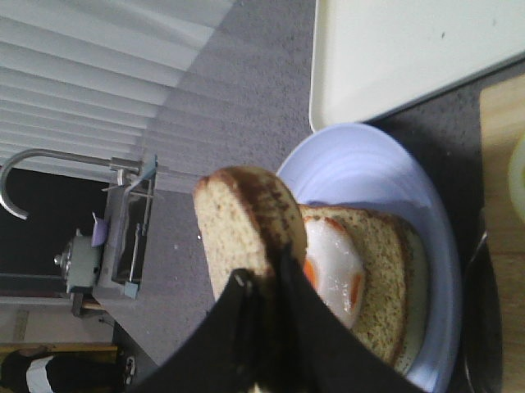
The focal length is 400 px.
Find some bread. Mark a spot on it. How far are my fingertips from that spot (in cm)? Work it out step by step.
Where the fingertips would meet: at (270, 297), depth ≈ 11.7 cm
Bread: at (389, 327), depth ≈ 22.6 cm
Ahead = object depth - fingertip depth = 22.6 - 11.7 = 10.9 cm
Right of the fingertips ≈ 6.9 cm
Down from the fingertips ≈ 4.6 cm
Total distance = sqrt(ahead^2 + right^2 + down^2) = sqrt(10.9^2 + 6.9^2 + 4.6^2) = 13.7 cm
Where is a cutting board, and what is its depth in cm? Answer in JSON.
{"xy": [502, 101], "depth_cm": 19.6}
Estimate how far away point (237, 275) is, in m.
0.105
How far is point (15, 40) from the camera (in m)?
0.820
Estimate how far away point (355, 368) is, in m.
0.067
